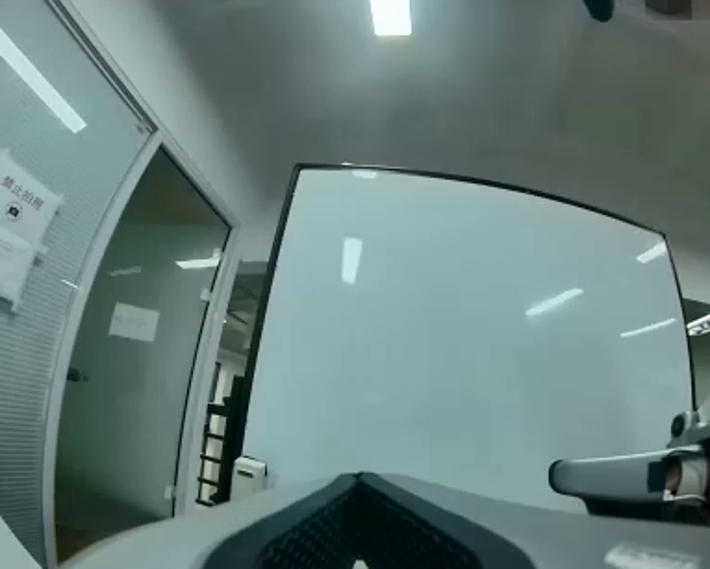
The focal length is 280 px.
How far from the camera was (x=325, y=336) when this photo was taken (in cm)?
54.4

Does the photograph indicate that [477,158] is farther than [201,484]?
Yes

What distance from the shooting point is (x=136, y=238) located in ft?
4.181

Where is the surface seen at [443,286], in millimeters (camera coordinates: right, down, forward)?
(187, 1, 579)

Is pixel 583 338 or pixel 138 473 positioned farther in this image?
pixel 138 473

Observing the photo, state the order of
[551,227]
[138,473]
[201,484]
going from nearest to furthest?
[551,227] < [138,473] < [201,484]

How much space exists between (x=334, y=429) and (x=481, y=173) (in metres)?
2.615

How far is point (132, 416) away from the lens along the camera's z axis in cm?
116.0

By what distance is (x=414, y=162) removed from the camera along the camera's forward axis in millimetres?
2442

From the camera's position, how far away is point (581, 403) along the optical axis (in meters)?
0.468

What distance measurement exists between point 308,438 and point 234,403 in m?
0.162

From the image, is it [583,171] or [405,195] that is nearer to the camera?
[405,195]

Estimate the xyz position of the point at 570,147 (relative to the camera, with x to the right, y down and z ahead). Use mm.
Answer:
(1849, -1276, 2072)

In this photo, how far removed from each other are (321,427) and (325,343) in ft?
0.535

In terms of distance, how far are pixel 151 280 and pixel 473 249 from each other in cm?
160.2

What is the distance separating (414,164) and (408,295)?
2.219m

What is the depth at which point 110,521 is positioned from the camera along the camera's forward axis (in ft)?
2.710

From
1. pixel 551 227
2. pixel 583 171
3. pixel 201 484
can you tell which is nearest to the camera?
pixel 551 227

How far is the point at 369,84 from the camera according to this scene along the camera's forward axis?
1.989 m

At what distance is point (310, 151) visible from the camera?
2382 mm

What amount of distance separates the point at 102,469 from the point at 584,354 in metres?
1.980

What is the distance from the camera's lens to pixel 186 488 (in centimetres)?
129.7

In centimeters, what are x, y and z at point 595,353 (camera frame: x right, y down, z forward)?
(55.0, 13.0, 51.1)
